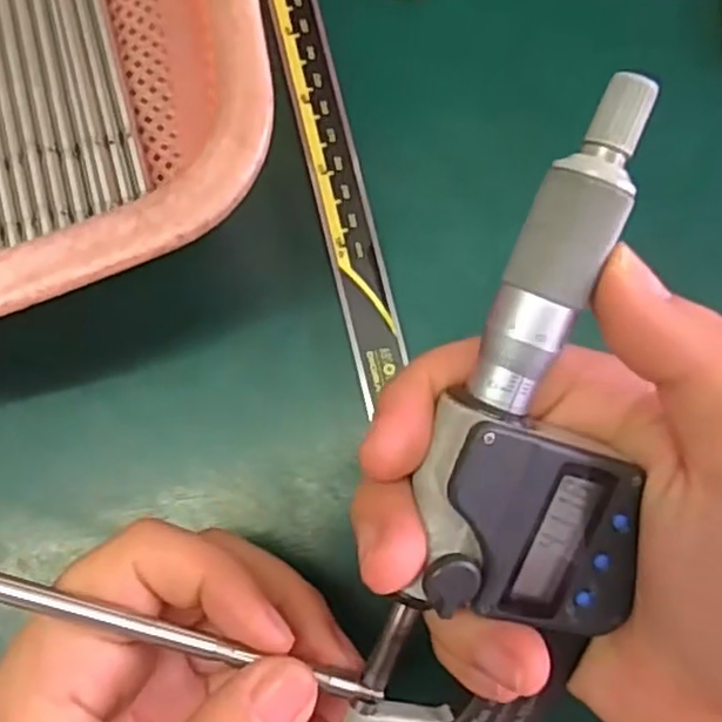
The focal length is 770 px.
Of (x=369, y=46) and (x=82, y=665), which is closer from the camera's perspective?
(x=82, y=665)

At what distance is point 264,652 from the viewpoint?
168 millimetres

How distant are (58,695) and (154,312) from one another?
0.127 metres

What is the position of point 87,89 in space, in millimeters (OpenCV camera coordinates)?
(-90, -88, 257)

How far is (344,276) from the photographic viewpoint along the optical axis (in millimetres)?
251

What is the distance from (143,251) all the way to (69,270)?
0.058 feet

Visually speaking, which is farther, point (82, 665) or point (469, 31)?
point (469, 31)

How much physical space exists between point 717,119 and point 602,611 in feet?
0.592

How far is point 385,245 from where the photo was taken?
25.2 cm

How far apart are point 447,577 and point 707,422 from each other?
6.0 cm

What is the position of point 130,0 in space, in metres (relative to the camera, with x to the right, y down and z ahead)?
(-0.079, -0.121, 0.270)

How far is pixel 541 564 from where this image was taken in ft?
0.546

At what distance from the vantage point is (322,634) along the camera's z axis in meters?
0.180

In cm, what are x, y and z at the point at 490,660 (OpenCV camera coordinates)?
(2.7, 6.4, 16.1)

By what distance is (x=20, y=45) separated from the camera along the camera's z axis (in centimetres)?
26.5

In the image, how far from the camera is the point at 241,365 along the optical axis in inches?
10.09

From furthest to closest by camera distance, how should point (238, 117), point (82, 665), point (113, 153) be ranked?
1. point (113, 153)
2. point (238, 117)
3. point (82, 665)

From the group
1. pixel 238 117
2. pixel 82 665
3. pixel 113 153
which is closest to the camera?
pixel 82 665

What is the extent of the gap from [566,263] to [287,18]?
0.163 meters

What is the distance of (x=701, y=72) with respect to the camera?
267 mm

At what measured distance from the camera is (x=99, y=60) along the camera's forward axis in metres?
0.261

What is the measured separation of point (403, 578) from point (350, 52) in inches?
7.35
